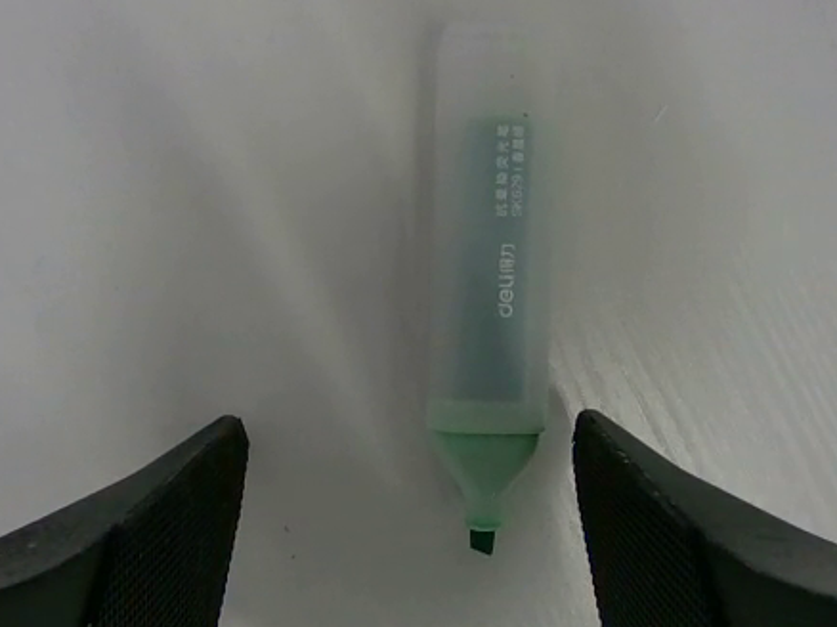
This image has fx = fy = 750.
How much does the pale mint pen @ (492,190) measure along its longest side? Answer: 10.4 centimetres end to end.
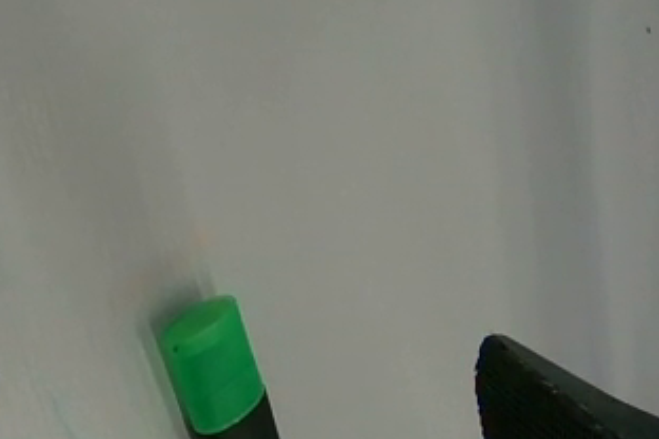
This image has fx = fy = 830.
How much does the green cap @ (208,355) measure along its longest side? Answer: 3.6 centimetres end to end.
